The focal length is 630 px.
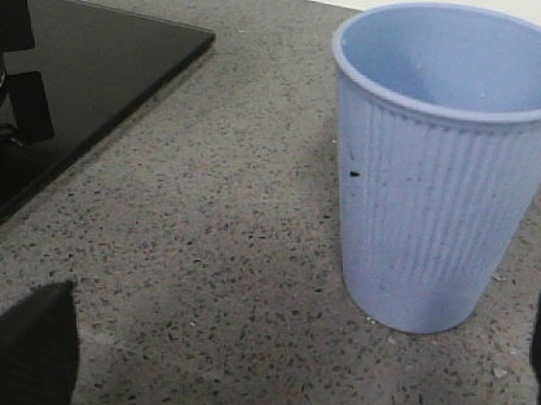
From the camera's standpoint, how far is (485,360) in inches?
9.37

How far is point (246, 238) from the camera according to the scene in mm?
289

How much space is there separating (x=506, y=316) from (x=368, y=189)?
0.093 metres

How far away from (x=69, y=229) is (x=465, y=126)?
191mm

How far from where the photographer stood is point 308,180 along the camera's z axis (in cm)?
32.3

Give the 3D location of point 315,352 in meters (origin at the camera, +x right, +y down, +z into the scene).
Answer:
(0.017, 0.056, 0.241)

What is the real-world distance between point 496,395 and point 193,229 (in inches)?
5.67

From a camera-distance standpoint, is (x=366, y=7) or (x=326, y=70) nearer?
(x=326, y=70)

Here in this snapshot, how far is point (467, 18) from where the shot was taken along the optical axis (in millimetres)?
226

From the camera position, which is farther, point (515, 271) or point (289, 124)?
point (289, 124)

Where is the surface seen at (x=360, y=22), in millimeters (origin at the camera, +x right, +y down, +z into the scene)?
(32, -64, 220)

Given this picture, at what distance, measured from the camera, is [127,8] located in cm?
48.3

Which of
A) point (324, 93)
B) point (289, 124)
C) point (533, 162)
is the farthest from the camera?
point (324, 93)

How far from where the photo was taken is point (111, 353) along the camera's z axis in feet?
0.790

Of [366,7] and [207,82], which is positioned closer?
[207,82]

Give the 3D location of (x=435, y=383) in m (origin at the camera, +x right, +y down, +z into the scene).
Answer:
(0.060, 0.065, 0.231)

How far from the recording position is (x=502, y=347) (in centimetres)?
24.3

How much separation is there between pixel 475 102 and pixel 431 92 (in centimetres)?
1.8

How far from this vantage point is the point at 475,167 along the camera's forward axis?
0.177 m

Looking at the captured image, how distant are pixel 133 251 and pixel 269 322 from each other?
0.231ft

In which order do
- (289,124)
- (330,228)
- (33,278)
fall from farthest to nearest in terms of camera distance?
1. (289,124)
2. (330,228)
3. (33,278)

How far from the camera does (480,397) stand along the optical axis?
22.6 cm

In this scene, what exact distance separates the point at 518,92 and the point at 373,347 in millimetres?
110
